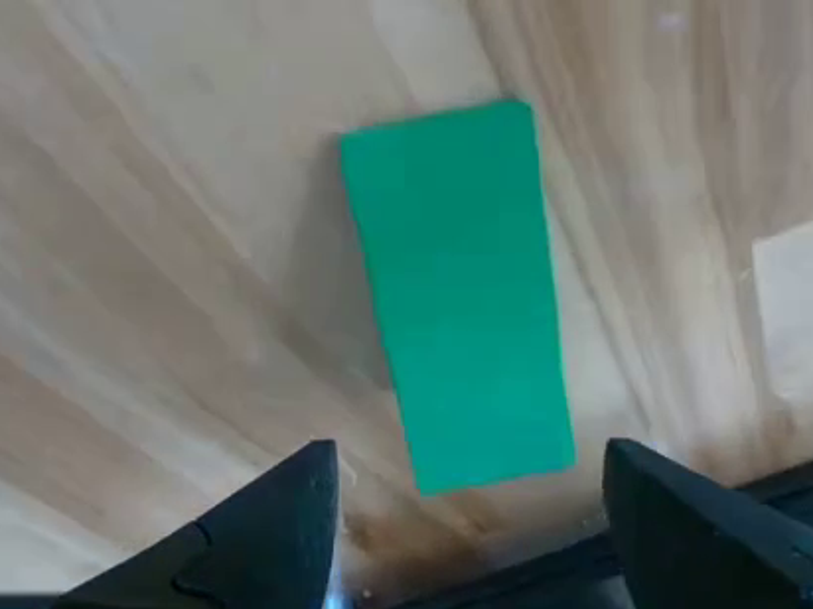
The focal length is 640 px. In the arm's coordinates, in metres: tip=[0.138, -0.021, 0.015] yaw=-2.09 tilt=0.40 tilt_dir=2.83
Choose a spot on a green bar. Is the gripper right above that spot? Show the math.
Green bar: at (460, 296)
Where the gripper would land: (469, 416)
Error right in the picture ≈ -0.003 m
Error up in the picture ≈ 0.023 m
Picture right, in the arm's axes = (cos(yaw), sin(yaw)) = (cos(-2.09), sin(-2.09)) = (-0.496, -0.868)
Picture up, in the arm's axes = (-sin(yaw), cos(yaw)) = (0.868, -0.496)
Move = error right * picture right + error up * picture up = -0.003 * (-0.496, -0.868) + 0.023 * (0.868, -0.496) = (0.021, -0.009) m
New position = tip + move = (0.138, -0.021) + (0.021, -0.009) = (0.159, -0.030) m
Distance to move = sqrt(0.021^2 + (-0.009)^2) = 0.023 m
Lined up (within 0.02 m)? 0.023 >= 0.02, so no
